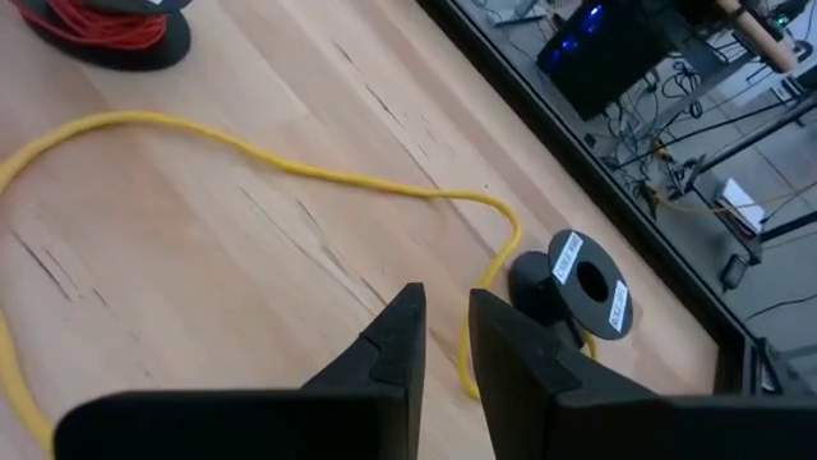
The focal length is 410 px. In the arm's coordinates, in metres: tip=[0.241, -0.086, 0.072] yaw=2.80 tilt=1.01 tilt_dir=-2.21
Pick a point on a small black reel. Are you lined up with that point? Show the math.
Small black reel: pixel (581, 288)
Where the gripper would land, going straight down: (347, 378)
Gap right in the picture ≈ 0.120 m
Gap up in the picture ≈ 0.056 m
Picture right, in the arm's axes = (cos(yaw), sin(yaw)) = (cos(2.80), sin(2.80)) = (-0.942, 0.335)
Picture up, in the arm's axes = (-sin(yaw), cos(yaw)) = (-0.335, -0.942)
Move = gap right × picture right + gap up × picture up = 0.120 × (-0.942, 0.335) + 0.056 × (-0.335, -0.942) = (-0.132, -0.013) m
Target = tip + move = (0.241, -0.086) + (-0.132, -0.013) = (0.109, -0.099) m
Distance to move = √((-0.132)² + (-0.013)²) = 0.133 m
Lined up (within 0.02 m)? 0.133 ≥ 0.02, so no
